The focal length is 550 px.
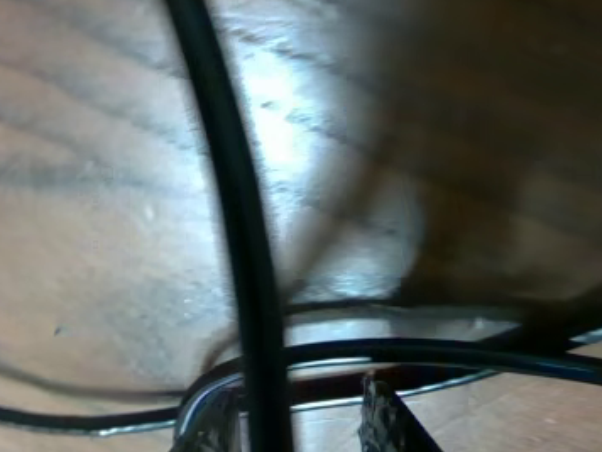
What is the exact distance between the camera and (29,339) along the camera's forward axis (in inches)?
5.03

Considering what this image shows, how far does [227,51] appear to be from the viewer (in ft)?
0.26

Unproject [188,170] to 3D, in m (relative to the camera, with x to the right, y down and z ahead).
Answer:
(-0.019, -0.009, 0.093)

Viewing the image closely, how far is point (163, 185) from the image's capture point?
0.312 ft

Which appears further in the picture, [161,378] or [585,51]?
[161,378]

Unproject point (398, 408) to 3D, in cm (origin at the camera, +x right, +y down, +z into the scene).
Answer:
(1.6, 2.9, 8.7)

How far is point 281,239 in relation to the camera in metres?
0.10

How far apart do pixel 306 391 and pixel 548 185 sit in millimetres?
63

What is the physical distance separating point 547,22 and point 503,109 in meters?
0.01

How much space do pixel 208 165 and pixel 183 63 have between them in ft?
0.06

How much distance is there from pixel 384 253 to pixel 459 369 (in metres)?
0.03

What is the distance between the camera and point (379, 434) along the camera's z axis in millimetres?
91

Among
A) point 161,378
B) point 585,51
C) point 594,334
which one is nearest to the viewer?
point 585,51

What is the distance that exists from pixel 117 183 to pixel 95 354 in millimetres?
49

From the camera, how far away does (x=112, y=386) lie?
13.0 centimetres

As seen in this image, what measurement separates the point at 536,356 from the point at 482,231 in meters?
0.02

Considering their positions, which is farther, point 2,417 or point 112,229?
point 2,417

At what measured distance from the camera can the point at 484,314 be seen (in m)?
0.09

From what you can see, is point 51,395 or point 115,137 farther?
point 51,395

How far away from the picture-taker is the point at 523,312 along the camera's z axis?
92 mm

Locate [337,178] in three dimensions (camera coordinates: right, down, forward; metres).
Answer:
(0.006, -0.007, 0.087)

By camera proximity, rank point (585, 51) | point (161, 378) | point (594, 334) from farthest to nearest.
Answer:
1. point (161, 378)
2. point (594, 334)
3. point (585, 51)

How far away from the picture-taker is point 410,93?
7.8 cm
